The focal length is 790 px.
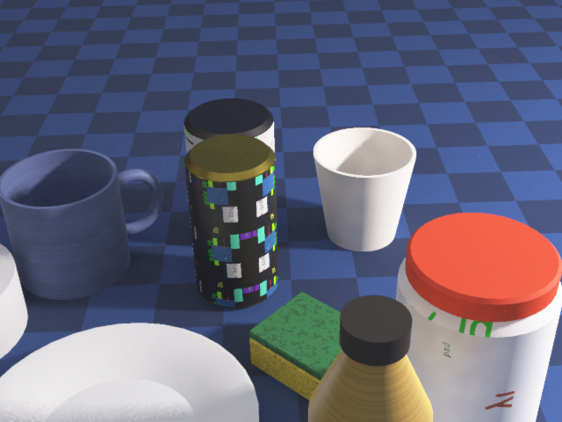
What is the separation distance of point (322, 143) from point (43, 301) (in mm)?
263

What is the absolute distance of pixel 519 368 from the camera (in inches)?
15.89

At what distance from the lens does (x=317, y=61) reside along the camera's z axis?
1.021 meters

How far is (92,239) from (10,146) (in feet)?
0.957

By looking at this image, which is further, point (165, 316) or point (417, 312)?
point (165, 316)

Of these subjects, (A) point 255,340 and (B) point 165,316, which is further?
(B) point 165,316

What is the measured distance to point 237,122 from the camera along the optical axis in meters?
0.637

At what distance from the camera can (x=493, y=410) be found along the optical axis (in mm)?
417

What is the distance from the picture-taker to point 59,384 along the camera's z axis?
0.537 m

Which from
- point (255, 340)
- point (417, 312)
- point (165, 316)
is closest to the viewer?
point (417, 312)

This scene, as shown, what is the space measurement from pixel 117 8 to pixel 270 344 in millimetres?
826

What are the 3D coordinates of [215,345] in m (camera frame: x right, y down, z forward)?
(-0.046, 0.094, 0.550)

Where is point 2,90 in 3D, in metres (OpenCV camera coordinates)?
(-0.341, -0.148, 0.966)

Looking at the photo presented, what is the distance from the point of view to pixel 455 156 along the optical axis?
2.644 feet

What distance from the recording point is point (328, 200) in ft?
2.144

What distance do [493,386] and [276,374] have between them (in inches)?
7.06

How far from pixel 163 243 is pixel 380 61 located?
460 millimetres

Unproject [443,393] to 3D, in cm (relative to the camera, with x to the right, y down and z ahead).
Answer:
(8.6, 9.7, 41.8)

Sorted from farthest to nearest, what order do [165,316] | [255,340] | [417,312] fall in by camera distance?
[165,316] → [255,340] → [417,312]

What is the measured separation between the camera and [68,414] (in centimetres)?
52.1

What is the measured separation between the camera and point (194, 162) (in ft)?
1.838

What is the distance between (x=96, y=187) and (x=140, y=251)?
67mm
